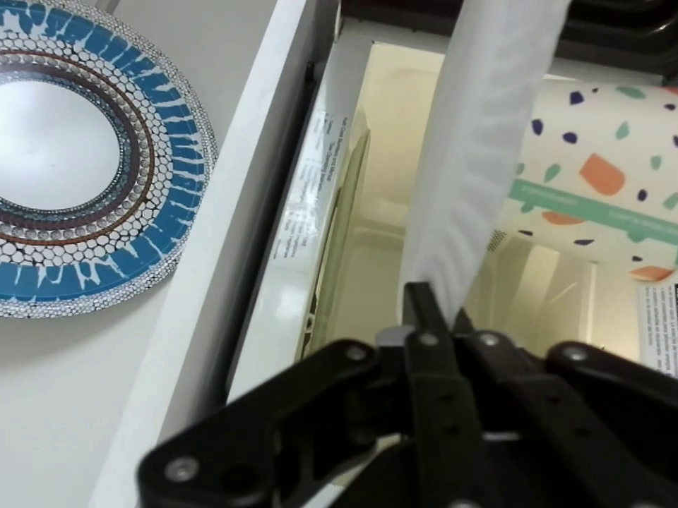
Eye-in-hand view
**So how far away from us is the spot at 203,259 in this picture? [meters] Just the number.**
0.26

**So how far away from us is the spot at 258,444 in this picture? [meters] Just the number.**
0.09

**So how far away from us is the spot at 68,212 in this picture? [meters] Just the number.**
0.62

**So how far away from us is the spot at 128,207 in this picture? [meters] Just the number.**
0.66

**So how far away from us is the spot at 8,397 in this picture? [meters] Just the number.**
0.59

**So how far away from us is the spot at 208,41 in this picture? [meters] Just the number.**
0.85

